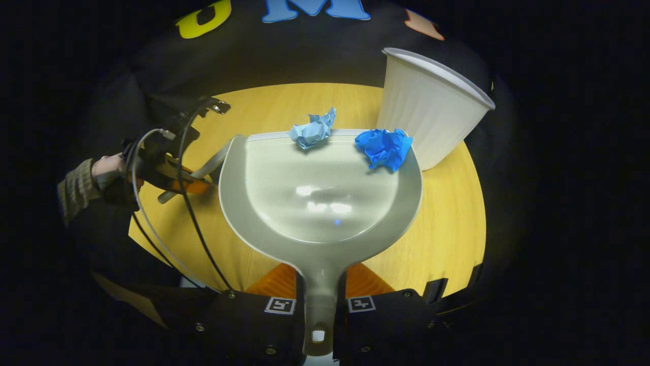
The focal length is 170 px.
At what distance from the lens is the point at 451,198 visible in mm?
269

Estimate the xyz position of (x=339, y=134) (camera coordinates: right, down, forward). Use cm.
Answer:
(1.5, -6.2, 16.2)

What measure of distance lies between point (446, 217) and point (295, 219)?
29.0 centimetres

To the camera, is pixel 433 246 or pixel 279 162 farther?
pixel 433 246

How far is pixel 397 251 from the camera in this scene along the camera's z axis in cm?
23.3

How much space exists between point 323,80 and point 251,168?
481mm

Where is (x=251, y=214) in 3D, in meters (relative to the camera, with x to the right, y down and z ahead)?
(-0.069, 0.029, 0.138)

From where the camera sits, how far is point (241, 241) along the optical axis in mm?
243

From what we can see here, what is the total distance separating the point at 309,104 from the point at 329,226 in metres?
0.391

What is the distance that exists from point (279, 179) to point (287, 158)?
1.02 inches

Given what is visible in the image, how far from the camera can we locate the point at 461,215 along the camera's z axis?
25.2 cm

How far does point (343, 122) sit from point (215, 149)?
1.098 feet

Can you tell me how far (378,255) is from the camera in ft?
0.762

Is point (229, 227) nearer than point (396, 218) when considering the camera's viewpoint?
No

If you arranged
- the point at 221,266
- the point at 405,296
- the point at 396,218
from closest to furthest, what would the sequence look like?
the point at 405,296 < the point at 396,218 < the point at 221,266

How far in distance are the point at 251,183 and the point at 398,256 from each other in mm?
252

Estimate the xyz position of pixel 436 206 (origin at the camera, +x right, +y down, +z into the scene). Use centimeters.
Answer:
(21.8, 4.3, 26.4)

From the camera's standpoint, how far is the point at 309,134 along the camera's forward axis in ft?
0.468

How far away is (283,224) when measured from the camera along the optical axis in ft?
0.473

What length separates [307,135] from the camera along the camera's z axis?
0.468ft

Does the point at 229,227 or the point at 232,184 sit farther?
the point at 229,227

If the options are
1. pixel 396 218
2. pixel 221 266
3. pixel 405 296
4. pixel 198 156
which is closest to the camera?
pixel 405 296

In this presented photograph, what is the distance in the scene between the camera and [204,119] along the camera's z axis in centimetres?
40.3
